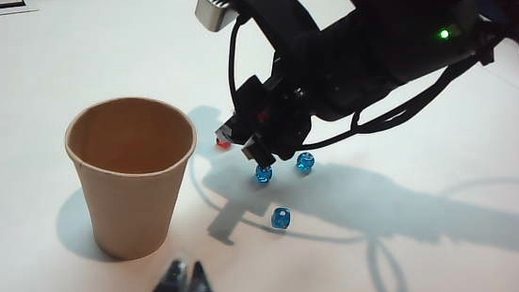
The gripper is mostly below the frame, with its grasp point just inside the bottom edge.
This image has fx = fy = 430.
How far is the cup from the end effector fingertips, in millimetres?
216 millimeters
